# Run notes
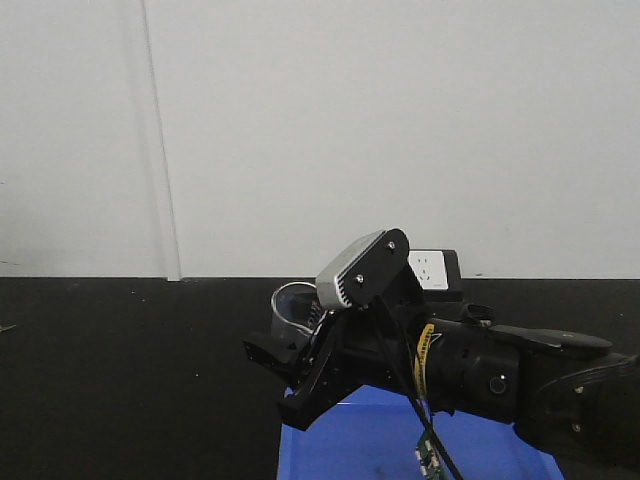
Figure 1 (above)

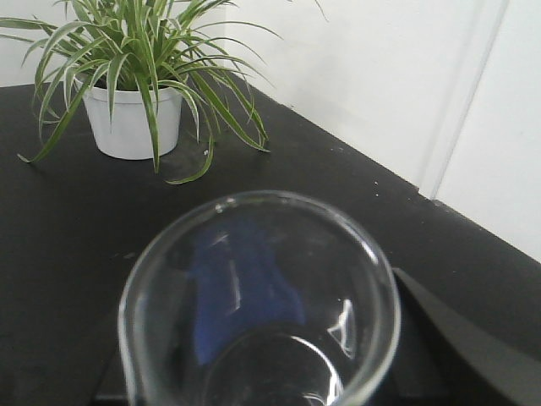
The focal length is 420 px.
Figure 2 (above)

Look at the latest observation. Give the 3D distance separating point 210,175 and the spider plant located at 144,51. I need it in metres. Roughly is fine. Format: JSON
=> {"estimate_m": 0.23}
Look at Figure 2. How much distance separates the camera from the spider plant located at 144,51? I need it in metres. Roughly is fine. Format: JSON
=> {"estimate_m": 0.60}
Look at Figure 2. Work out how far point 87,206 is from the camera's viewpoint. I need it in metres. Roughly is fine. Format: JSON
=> {"estimate_m": 0.63}
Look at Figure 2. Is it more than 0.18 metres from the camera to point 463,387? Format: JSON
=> {"estimate": false}
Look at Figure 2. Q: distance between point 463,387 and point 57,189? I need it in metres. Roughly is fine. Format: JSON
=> {"estimate_m": 0.69}
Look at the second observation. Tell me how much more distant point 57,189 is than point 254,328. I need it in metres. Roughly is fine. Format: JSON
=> {"estimate_m": 0.54}
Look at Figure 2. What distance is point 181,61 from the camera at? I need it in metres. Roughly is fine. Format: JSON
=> {"estimate_m": 0.70}
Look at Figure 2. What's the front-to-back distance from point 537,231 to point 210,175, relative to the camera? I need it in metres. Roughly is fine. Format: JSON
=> {"estimate_m": 0.15}
